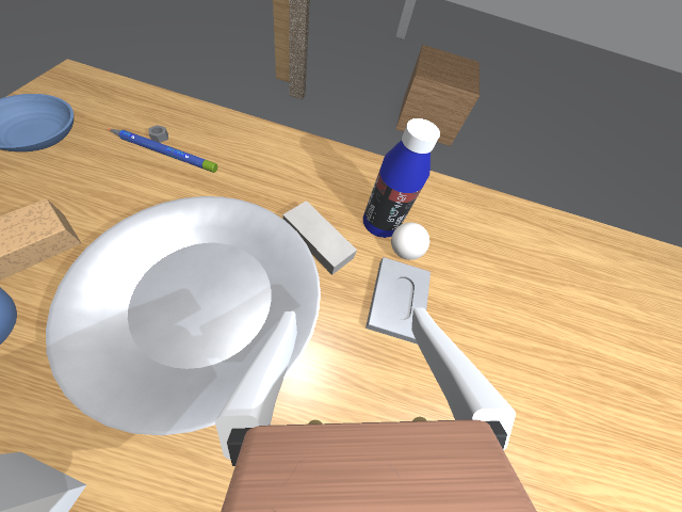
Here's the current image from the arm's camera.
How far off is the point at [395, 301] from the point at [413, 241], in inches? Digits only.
2.6
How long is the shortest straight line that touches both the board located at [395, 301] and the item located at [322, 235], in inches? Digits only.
1.2
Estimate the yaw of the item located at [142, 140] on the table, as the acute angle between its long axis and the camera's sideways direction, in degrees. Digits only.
18
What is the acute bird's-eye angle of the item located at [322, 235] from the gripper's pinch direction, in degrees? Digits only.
48
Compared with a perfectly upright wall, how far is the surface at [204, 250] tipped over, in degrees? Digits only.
90
